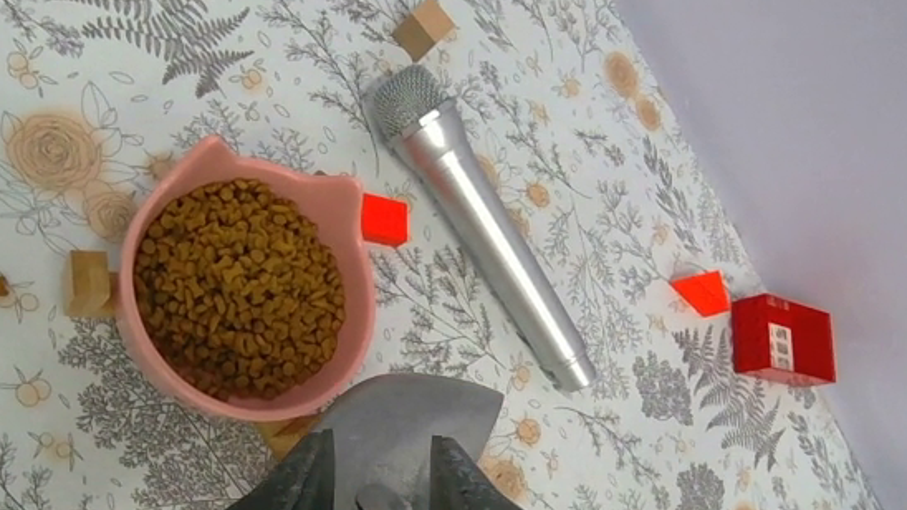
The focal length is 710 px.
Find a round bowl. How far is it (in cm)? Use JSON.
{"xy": [326, 197], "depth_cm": 35.8}
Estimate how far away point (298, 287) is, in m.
0.356
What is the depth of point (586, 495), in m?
0.495
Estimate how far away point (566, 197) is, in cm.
53.4
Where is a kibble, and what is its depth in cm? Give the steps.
Position in the image: (239, 282)
Endpoints: (184, 195), (292, 386)
Span in the image = √((292 − 184)² + (386 − 195)²) = 219 px
Actual span ≈ 10.6 cm
Depth = focal length × actual span ÷ span in the image = 710 × 10.6 ÷ 219 = 34.4 cm
